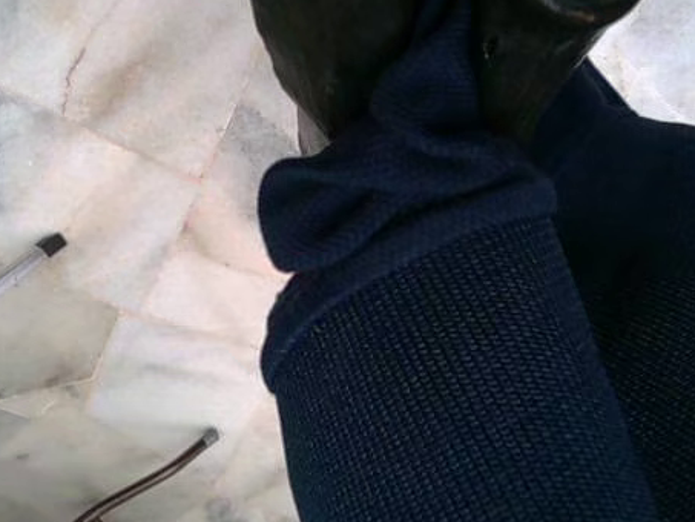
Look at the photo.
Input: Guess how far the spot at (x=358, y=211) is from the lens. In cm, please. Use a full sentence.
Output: The estimated depth of the spot at (x=358, y=211) from the camera is 6.9 cm.
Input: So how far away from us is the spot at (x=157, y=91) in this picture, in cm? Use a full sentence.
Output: The camera sees the spot at (x=157, y=91) at a depth of 79.0 cm.
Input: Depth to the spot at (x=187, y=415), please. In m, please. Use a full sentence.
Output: In this image, the depth of the spot at (x=187, y=415) is roughly 1.118 m.
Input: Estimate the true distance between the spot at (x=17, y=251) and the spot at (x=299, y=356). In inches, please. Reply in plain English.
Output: Straight-line distance, the spot at (x=17, y=251) to the spot at (x=299, y=356): 37.5 in.
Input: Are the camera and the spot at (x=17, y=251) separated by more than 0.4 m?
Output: yes
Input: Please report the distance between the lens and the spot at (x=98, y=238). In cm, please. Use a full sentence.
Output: The range from the camera to the spot at (x=98, y=238) is 90.4 cm.
